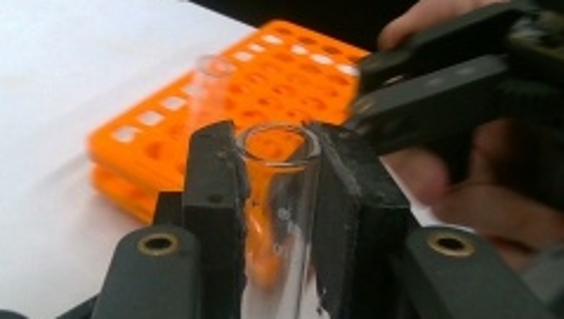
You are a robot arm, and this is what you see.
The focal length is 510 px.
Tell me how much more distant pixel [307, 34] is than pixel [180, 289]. 37.1 cm.
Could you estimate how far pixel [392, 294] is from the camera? 8.4 cm.
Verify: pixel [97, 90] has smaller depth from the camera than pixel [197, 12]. Yes.
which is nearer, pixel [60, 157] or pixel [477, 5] Pixel [477, 5].
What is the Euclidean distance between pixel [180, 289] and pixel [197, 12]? 51.3 cm.
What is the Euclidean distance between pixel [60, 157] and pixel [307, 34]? 22.7 cm.
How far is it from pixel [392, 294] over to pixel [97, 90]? 35.3 cm.
